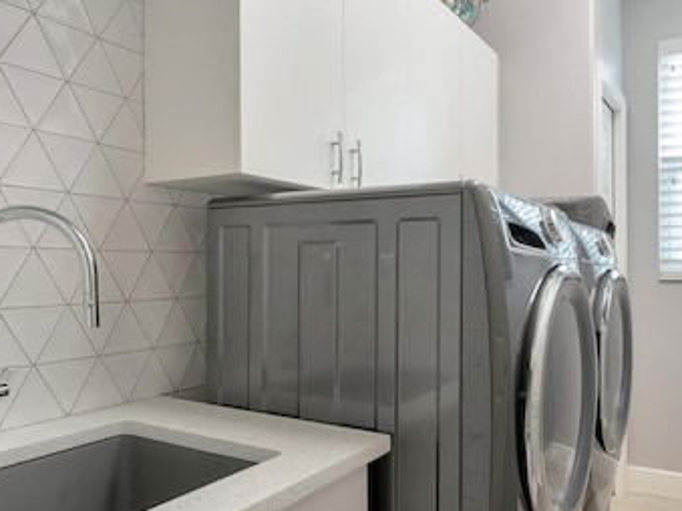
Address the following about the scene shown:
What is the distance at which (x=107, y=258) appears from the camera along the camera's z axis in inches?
56.5

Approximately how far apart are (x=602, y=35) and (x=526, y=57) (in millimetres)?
381

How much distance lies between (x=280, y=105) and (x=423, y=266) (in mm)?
531

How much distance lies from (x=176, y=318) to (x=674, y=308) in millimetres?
2628

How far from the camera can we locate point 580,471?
147 centimetres

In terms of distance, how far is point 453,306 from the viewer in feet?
3.62

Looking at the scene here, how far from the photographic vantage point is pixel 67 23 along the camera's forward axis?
140cm

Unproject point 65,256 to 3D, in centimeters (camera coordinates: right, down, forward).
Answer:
(-57, 1, 136)

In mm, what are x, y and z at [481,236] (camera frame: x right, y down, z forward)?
(248, -31, 1085)

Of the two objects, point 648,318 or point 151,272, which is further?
point 648,318

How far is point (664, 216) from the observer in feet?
10.4

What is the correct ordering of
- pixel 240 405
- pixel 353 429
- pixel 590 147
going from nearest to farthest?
1. pixel 353 429
2. pixel 240 405
3. pixel 590 147

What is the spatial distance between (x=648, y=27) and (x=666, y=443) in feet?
7.19

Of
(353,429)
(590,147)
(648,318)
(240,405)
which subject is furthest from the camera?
(648,318)

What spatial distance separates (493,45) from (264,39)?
175 centimetres

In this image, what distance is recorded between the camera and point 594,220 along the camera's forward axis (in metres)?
2.07

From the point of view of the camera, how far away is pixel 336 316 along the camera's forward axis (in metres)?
1.27

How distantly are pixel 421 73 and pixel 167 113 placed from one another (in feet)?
2.98

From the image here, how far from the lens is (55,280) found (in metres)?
1.34

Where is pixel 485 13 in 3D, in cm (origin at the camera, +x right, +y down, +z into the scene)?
(66, -108, 288)

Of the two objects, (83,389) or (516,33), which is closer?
(83,389)

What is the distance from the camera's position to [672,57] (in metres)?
3.22
